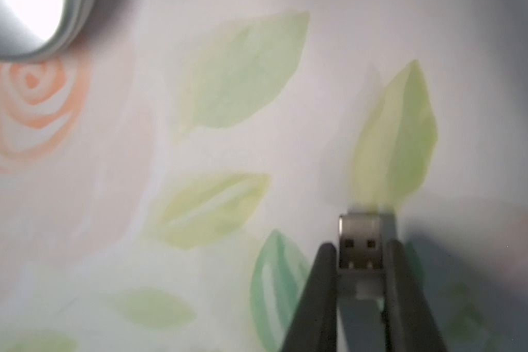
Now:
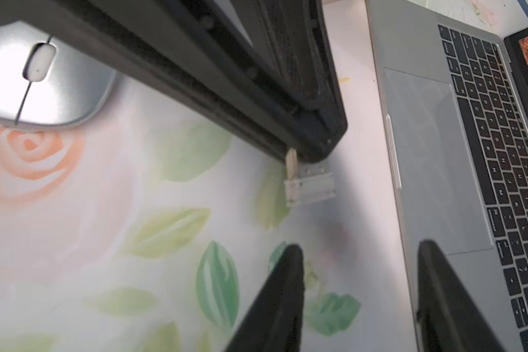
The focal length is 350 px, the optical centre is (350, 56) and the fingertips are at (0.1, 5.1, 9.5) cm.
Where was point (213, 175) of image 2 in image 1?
[273, 117]
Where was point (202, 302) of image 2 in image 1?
[260, 326]
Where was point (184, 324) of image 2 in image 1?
out of view
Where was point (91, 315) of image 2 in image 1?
[112, 320]
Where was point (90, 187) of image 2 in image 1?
[100, 139]
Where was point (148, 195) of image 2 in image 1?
[176, 152]
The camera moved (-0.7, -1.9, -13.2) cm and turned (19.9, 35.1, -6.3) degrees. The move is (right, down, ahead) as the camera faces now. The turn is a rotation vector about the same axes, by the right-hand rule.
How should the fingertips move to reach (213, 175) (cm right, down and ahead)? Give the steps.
Match in image 1: (273, 117)
Lens distortion: small
Corrected for the turn = (273, 117) rotated by (-19.9, -35.1, 6.3) degrees = (-107, 300)
Shift in x = -107 - 213 = -320 px
Pixels from centre = -107 - 350 = -457 px
Depth = (focal length × move right - pixels from centre × move ahead) / shift = (350 × (-0.7) - (-457) × (-13.2)) / (-320) = (-245 - 6032.4) / (-320) = -6277.4 / (-320) = 19.6 cm
Right of the camera ≈ -7.7 cm
Down from the camera ≈ 6.2 cm
Offset = (right, down, depth) - fingertips = (-7.7, 6.2, 19.6) - (0.1, 5.1, 9.5) = (-7.8, 1.1, 10.1) cm
Between the fingers? no
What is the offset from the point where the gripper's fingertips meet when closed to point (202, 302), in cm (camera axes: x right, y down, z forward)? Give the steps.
Match in image 1: (260, 326)
Lens distortion: small
Corrected for the turn = (260, 326) rotated by (-19.9, -35.1, 6.3) degrees = (-435, 1008)
Shift in y = 1008 - 302 = 706 px
Pixels from centre = 1008 - 56 = 952 px
Depth = (focal length × move down - pixels from centre × move ahead) / shift = (350 × (-1.9) - 952 × (-13.2)) / 706 = (-665 - (-12566.4)) / 706 = 11901.4 / 706 = 16.9 cm
Right of the camera ≈ -7.2 cm
Down from the camera ≈ 11.1 cm
Offset = (right, down, depth) - fingertips = (-7.2, 11.1, 16.9) - (0.1, 5.1, 9.5) = (-7.3, 6.0, 7.4) cm
Between the fingers? no
